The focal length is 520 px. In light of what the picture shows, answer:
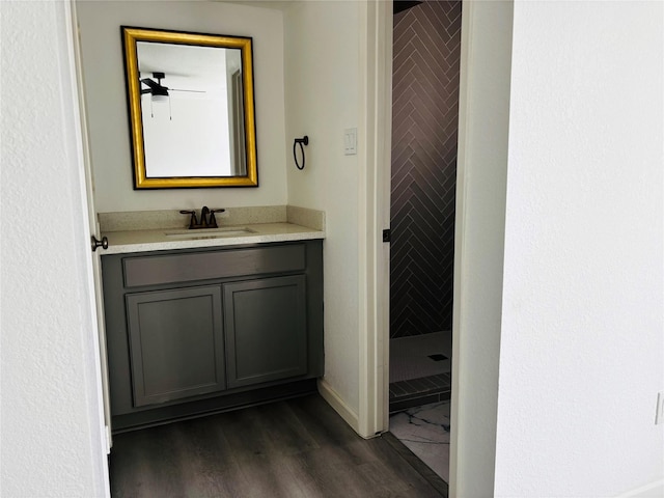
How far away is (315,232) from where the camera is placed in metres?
2.64

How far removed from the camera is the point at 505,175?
4.68ft

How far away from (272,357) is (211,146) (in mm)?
1199

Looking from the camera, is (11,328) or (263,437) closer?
(11,328)

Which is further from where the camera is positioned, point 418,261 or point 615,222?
point 418,261

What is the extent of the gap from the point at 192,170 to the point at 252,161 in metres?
0.34

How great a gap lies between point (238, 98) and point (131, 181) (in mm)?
742

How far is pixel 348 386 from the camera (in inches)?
98.6

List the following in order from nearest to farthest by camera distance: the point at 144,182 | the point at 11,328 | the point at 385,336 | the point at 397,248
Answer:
the point at 11,328 < the point at 385,336 < the point at 144,182 < the point at 397,248

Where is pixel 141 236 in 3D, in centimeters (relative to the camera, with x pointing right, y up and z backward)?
(-93, 6, -256)

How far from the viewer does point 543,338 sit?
154 centimetres

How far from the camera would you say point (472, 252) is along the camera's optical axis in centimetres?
153

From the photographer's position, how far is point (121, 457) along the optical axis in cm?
223

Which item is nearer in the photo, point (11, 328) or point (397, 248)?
point (11, 328)

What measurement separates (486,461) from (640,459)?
64 centimetres

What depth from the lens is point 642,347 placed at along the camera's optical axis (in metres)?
1.74

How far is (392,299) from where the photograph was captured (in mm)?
3545

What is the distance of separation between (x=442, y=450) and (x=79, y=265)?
69.9 inches

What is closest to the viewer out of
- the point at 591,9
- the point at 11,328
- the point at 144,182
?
the point at 11,328

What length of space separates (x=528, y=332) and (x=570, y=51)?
79cm

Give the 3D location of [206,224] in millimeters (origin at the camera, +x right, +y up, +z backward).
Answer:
(-685, 134, -2867)

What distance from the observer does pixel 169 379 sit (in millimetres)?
2461

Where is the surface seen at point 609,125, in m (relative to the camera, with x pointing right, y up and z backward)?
(0.81, 0.36, -1.54)
